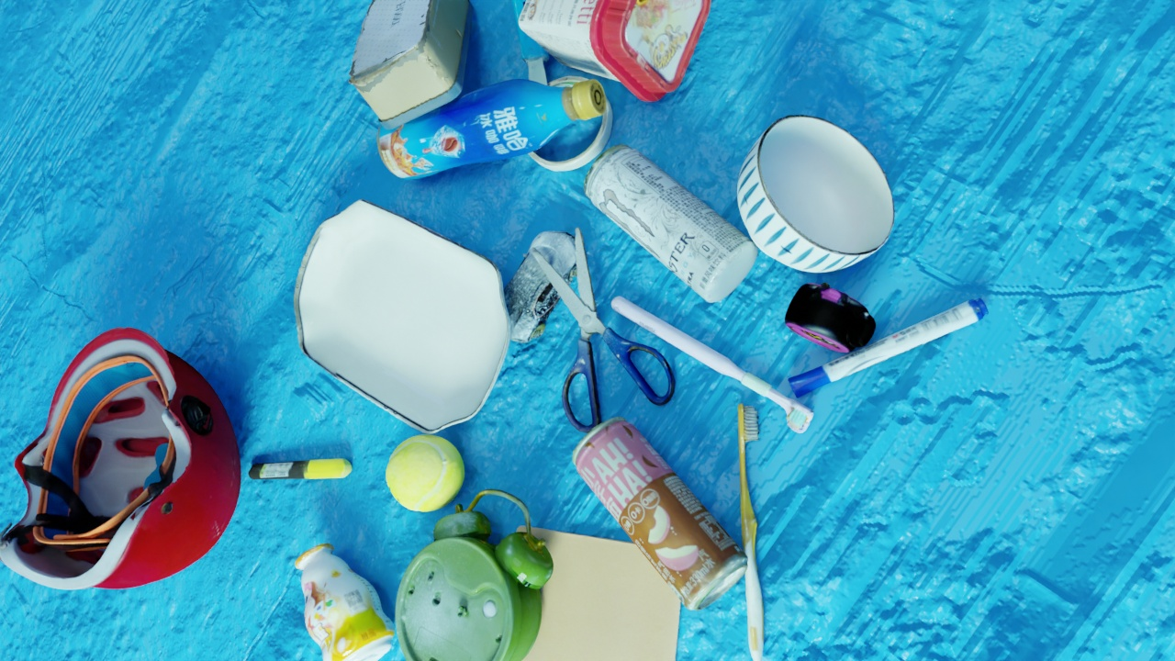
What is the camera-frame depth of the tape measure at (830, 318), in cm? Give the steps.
Edges: (792, 299), (870, 339)
Physical size across the line of sight ≈ 6.4 cm
Size in the image = sqrt((870 - 792)^2 + (339 - 299)^2) = 88 px
Focal length ≈ 840 px
Depth = focal length * physical size / size in the image = 840 * 6.4 / 88 = 61.1 cm
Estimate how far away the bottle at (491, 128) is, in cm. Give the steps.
Edges: (380, 157), (604, 92)
Physical size across the line of sight ≈ 20.5 cm
Size in the image = sqrt((604 - 380)^2 + (157 - 92)^2) = 233 px
Depth = focal length * physical size / size in the image = 840 * 20.5 / 233 = 73.9 cm
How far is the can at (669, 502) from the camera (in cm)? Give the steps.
Edges: (592, 429), (724, 591)
Physical size across the line of sight ≈ 15.7 cm
Size in the image = sqrt((724 - 592)^2 + (591 - 429)^2) = 209 px
Depth = focal length * physical size / size in the image = 840 * 15.7 / 209 = 63.1 cm
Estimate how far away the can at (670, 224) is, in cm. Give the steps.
Edges: (598, 158), (742, 281)
Physical size across the line of sight ≈ 15.2 cm
Size in the image = sqrt((742 - 598)^2 + (281 - 158)^2) = 189 px
Depth = focal length * physical size / size in the image = 840 * 15.2 / 189 = 67.6 cm
